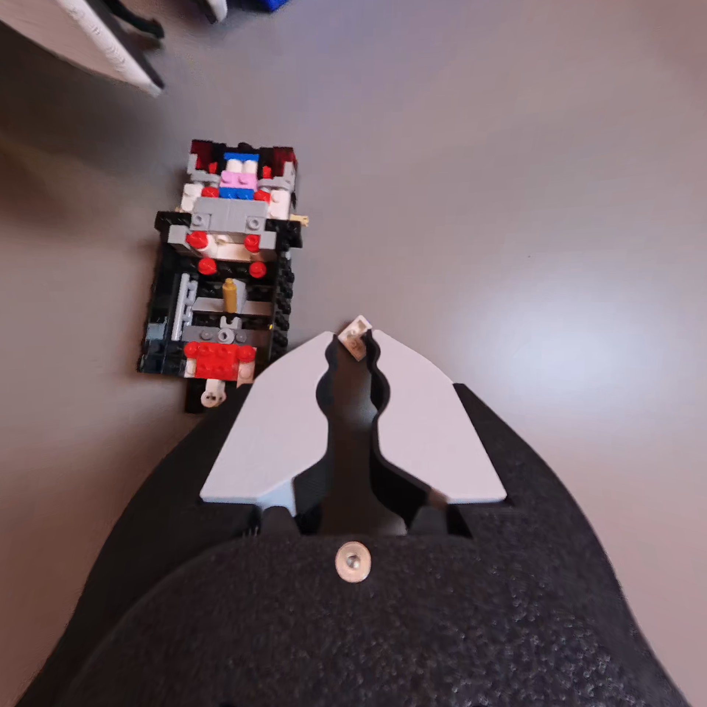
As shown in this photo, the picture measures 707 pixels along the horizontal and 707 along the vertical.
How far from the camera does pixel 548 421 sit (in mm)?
145

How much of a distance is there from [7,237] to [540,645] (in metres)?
0.262

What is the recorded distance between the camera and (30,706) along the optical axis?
0.127 feet

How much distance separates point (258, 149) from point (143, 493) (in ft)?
0.488

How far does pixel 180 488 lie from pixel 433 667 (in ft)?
0.183

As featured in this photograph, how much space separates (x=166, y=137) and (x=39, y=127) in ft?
0.237

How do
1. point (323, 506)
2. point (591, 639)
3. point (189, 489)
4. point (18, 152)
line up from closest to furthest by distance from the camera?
point (591, 639)
point (189, 489)
point (323, 506)
point (18, 152)

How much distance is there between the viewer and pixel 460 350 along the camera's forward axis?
15.0 centimetres

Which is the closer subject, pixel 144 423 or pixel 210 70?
pixel 144 423

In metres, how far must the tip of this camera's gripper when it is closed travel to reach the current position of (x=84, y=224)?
0.157

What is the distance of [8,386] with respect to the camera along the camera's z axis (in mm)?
149

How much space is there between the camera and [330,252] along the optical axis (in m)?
0.156

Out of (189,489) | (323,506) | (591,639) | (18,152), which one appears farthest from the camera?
(18,152)

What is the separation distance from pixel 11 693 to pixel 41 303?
7.06 inches

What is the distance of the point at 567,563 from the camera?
0.173ft

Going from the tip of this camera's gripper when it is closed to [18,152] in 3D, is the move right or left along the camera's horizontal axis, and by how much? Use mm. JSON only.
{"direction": "left", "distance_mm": 185}

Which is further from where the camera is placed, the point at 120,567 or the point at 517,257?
the point at 517,257

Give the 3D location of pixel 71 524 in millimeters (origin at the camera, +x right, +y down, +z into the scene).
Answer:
(-134, 81, 141)

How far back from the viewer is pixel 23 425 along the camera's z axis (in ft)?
0.482

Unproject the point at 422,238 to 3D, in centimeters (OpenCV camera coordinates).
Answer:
(3.7, -6.1, 15.7)

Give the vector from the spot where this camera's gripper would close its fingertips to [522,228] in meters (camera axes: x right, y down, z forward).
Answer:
(0.089, -0.058, 0.012)

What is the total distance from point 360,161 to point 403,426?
15.0 cm

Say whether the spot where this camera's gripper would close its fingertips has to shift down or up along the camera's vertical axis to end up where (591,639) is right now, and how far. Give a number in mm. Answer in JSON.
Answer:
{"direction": "down", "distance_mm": 48}

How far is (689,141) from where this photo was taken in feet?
0.526

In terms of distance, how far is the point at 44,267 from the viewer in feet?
0.513

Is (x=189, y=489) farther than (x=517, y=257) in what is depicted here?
No

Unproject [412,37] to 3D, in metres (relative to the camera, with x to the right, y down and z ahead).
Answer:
(0.034, -0.181, 0.170)
